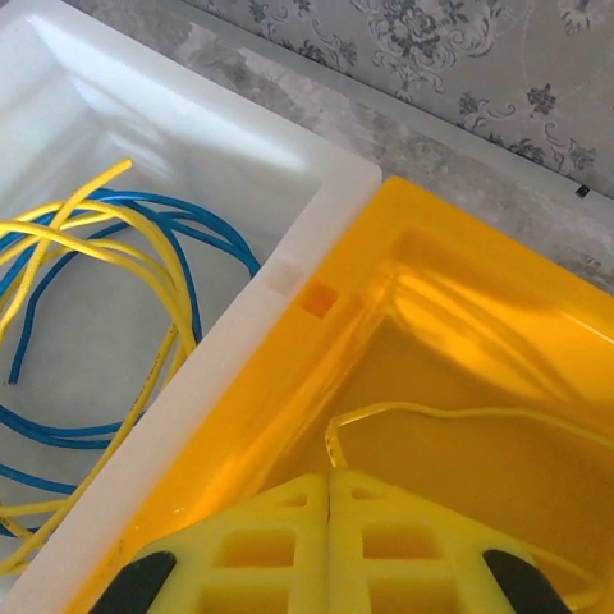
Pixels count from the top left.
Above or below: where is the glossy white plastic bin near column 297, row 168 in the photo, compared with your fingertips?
above
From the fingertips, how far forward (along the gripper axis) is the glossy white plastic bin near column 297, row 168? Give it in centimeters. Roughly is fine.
approx. 5 cm
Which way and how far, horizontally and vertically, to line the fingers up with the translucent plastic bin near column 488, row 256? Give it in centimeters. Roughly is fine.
3 cm to the right; 4 cm up
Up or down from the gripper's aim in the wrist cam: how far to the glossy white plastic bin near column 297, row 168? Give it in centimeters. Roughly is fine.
5 cm up
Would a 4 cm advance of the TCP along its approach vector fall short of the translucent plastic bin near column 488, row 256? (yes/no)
no
